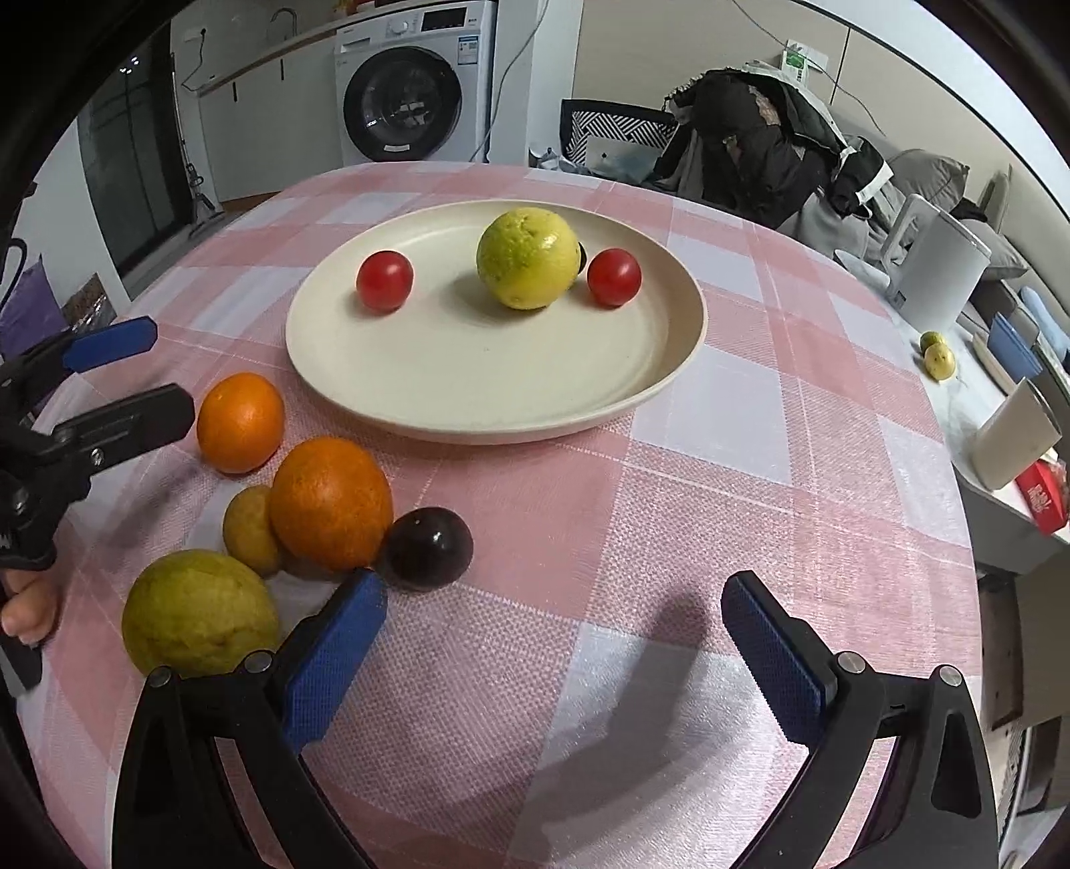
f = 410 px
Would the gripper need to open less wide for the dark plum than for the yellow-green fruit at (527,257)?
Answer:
yes
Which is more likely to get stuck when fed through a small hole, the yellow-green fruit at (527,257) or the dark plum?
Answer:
the yellow-green fruit
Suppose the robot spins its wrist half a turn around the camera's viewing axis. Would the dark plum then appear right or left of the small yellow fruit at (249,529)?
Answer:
left
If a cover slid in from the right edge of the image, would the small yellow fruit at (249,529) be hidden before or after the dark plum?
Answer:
after
